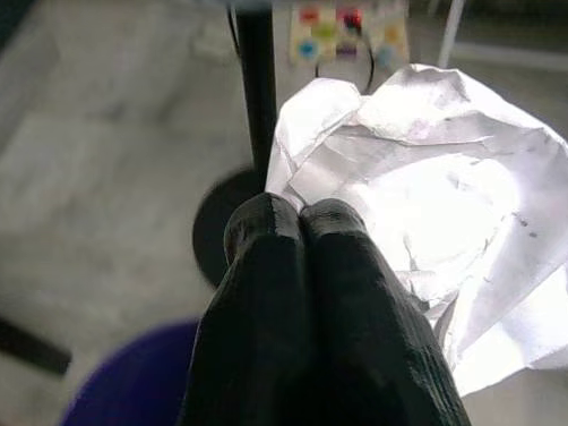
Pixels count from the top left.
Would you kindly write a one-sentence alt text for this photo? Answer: Two black gripper fingers reach toward a brightly lit, crumpled white sheet, with a black pole and a pale floor blurred in the background.
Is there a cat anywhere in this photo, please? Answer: No, there is no cat in the photo.
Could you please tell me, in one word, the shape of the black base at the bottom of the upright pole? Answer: Round
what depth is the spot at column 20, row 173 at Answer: 33.7 inches
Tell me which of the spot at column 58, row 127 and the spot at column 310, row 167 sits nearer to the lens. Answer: The spot at column 310, row 167
